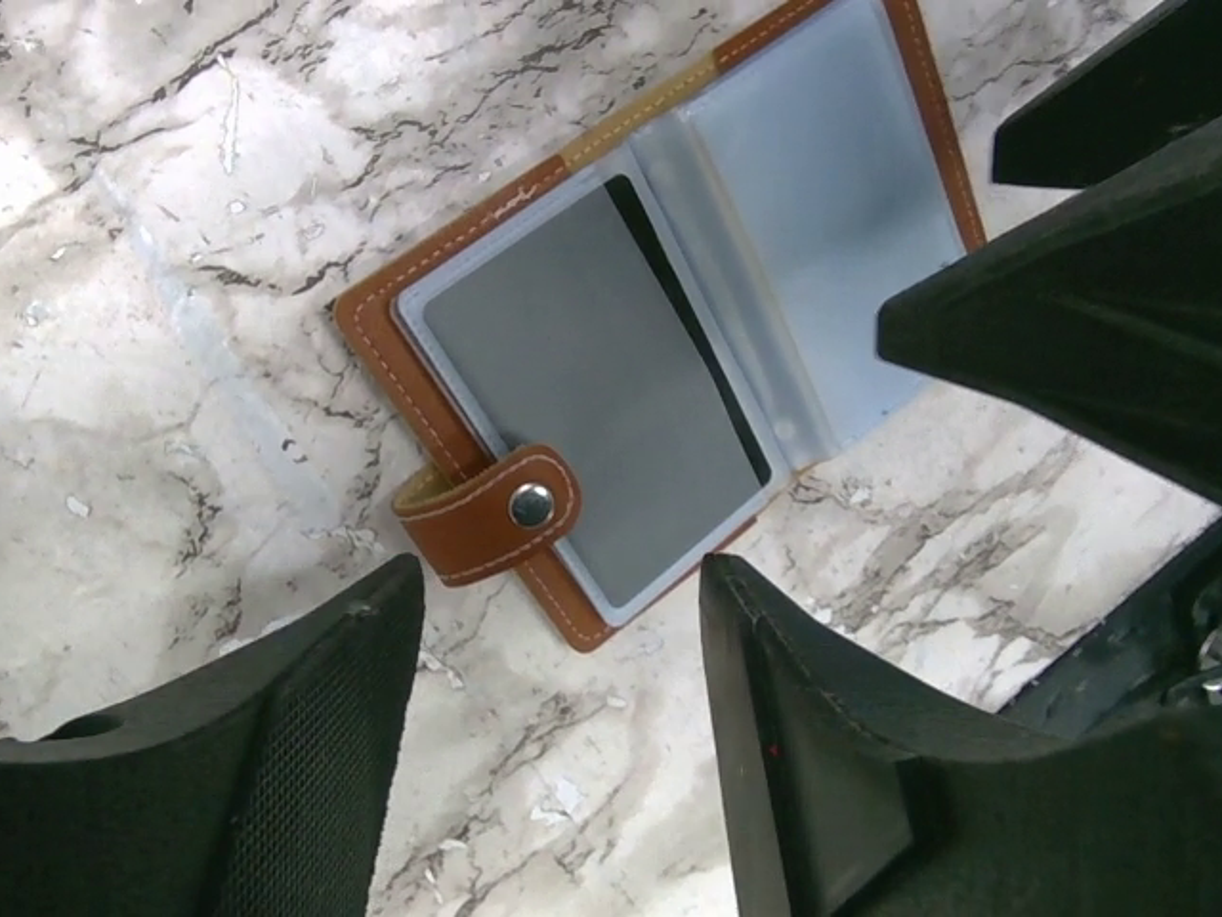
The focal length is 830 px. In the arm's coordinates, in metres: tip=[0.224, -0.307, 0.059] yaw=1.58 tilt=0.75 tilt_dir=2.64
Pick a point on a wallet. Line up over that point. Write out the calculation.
Wallet: at (613, 342)
Spot straight below the gripper: (517, 533)
Gap right in the picture ~ 0.027 m
Gap up in the picture ~ 0.037 m
Picture right, in the arm's axes = (cos(yaw), sin(yaw)) = (cos(1.58), sin(1.58)) = (-0.009, 1.000)
Picture up, in the arm's axes = (-sin(yaw), cos(yaw)) = (-1.000, -0.009)
Move = gap right * picture right + gap up * picture up = 0.027 * (-0.009, 1.000) + 0.037 * (-1.000, -0.009) = (-0.037, 0.027) m
Target = tip + move = (0.224, -0.307) + (-0.037, 0.027) = (0.187, -0.280) m
Length of the move = sqrt((-0.037)**2 + 0.027**2) = 0.046 m
Lined up before the move (within 0.02 m)? 0.046 >= 0.02, so no
